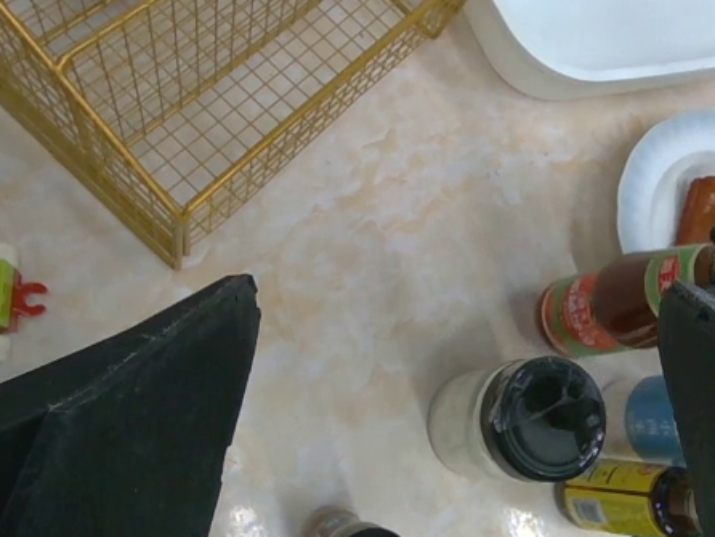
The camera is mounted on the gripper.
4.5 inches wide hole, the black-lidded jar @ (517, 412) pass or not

yes

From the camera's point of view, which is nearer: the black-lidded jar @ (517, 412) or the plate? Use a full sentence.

Comparing how far the black-lidded jar @ (517, 412) and the plate are from the camera, the nearer is the black-lidded jar.

